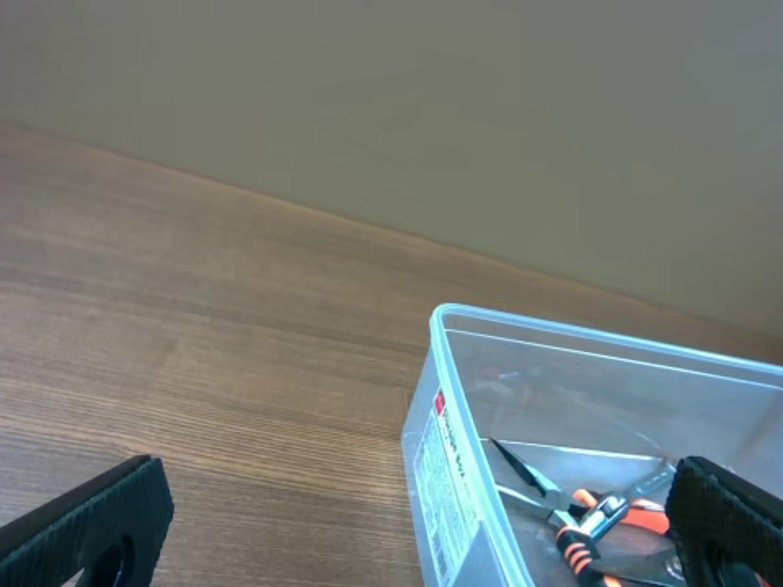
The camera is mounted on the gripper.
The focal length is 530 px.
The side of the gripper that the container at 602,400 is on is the right.
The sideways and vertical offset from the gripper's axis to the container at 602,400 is 13 centimetres to the right and 16 centimetres down.
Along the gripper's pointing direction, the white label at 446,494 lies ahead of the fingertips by 11 centimetres.
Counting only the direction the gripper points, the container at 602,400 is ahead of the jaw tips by 23 centimetres.
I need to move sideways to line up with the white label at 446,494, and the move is 1 centimetre right.
